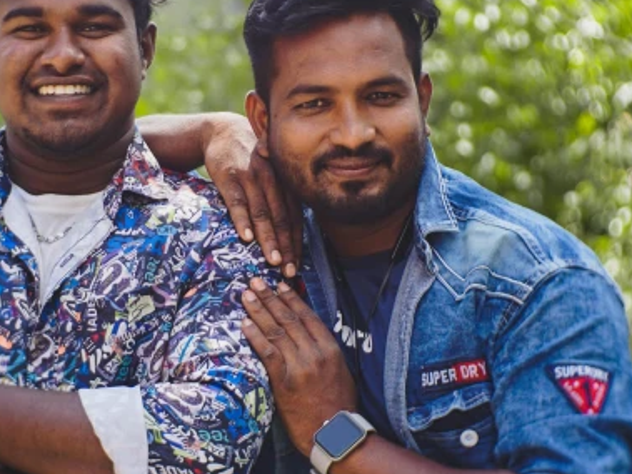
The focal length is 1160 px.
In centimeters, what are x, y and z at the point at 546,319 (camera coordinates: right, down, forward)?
(40, 14, 208)

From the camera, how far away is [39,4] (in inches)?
87.1

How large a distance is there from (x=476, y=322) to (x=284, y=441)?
1.57 feet

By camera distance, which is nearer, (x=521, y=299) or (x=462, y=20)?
(x=521, y=299)

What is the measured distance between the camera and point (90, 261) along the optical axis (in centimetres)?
223

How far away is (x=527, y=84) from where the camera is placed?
438 cm

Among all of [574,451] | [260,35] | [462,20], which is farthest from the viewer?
[462,20]

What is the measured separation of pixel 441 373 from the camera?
7.22ft

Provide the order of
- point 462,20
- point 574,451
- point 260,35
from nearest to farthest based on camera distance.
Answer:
point 574,451, point 260,35, point 462,20

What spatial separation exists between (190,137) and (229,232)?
0.38m

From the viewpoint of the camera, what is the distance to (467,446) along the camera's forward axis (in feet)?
7.16

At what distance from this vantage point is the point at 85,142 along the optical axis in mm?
2241

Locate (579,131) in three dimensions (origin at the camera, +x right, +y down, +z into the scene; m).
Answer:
(1.00, -0.41, 4.51)

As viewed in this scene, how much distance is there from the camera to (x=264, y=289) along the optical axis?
222 cm

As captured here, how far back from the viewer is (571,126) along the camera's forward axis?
459 centimetres

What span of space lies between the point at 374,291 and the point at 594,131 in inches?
97.6

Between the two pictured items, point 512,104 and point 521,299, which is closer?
point 521,299

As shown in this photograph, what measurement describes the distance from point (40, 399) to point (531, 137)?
3008mm

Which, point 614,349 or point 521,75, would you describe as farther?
point 521,75

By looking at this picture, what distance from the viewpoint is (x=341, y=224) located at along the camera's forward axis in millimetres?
2290

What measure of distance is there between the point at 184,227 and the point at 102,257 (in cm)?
17

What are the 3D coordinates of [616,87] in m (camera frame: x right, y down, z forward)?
(1.15, -0.58, 4.55)

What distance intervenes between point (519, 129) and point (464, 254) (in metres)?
2.42
